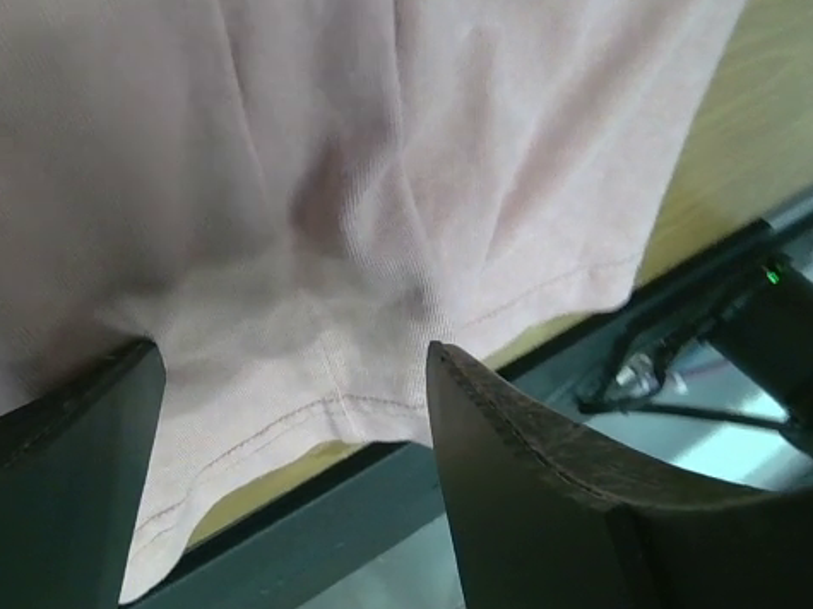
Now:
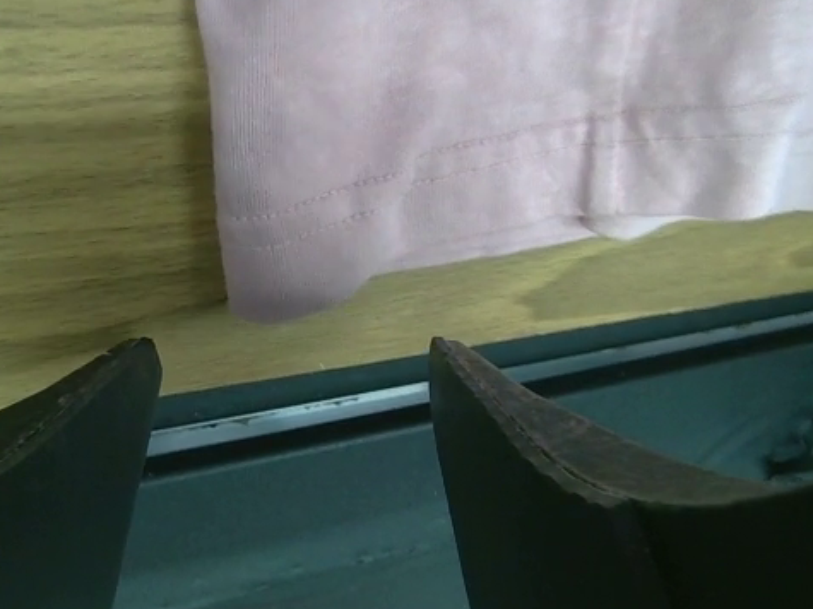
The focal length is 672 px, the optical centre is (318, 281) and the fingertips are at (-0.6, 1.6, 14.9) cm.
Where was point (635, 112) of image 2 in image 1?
[353, 397]
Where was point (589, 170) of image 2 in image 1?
[333, 424]
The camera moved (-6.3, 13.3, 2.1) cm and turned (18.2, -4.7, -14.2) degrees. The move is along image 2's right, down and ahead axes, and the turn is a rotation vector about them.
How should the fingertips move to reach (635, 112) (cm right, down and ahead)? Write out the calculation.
In image 1: (353, 397)
Lens distortion: small
With the camera's turn undone = (353, 397) rotated by (-18.2, 4.7, 14.2) degrees = (354, 651)
Disparity in y = 651 - 112 = 539 px
Pixels from centre = 651 - 281 = 370 px
Depth = (focal length · move down - pixels from centre · move ahead) / disparity = (672 · 13.3 - 370 · 2.1) / 539 = (8937.6 - 777) / 539 = 8160.6 / 539 = 15.1 cm
Right of the camera = (x - centre x) · depth / focal length = (635 - 318) · 15.1 / 672 = 7.1 cm
Down from the camera = (y - centre y) · depth / focal length = (112 - 281) · 15.1 / 672 = -3.8 cm
Offset = (right, down, depth) - fingertips = (7.1, -3.8, 15.1) - (-0.6, 1.6, 14.9) = (7.7, -5.4, 0.2) cm
Between the fingers? no
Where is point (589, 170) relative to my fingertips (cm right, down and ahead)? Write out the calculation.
In image 1: (333, 424)
Lens distortion: small
With the camera's turn undone = (333, 424) rotated by (-18.2, 4.7, 14.2) degrees = (324, 678)
Disparity in y = 678 - 170 = 508 px
Pixels from centre = 678 - 281 = 397 px
Depth = (focal length · move down - pixels from centre · move ahead) / disparity = (672 · 13.3 - 397 · 2.1) / 508 = (8937.6 - 833.7) / 508 = 8103.9 / 508 = 16.0 cm
Right of the camera = (x - centre x) · depth / focal length = (589 - 318) · 16.0 / 672 = 6.5 cm
Down from the camera = (y - centre y) · depth / focal length = (170 - 281) · 16.0 / 672 = -2.6 cm
Offset = (right, down, depth) - fingertips = (6.5, -2.6, 16.0) - (-0.6, 1.6, 14.9) = (7.1, -4.2, 1.1) cm
Between the fingers? no
